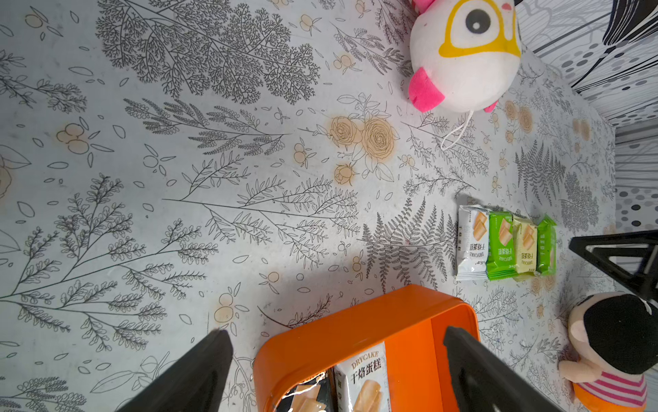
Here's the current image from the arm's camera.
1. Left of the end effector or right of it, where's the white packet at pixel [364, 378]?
Right, judging by the image.
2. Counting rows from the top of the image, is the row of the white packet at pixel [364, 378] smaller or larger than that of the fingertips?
The row number is larger for the white packet at pixel [364, 378].
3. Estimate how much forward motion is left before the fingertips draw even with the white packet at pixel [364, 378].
The white packet at pixel [364, 378]: 1.7 in.
